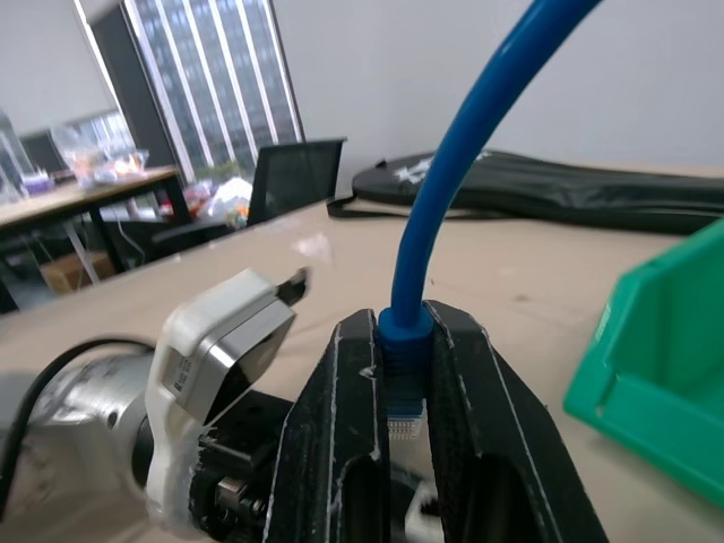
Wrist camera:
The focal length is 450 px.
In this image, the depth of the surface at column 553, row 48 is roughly 6.0 cm.
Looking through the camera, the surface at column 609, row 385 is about 16.1 cm away.
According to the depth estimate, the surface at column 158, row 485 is 15.6 cm from the camera.
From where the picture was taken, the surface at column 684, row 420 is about 14.0 cm away.
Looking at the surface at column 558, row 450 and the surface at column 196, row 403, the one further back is the surface at column 196, row 403.
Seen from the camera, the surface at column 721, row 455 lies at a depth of 13.1 cm.
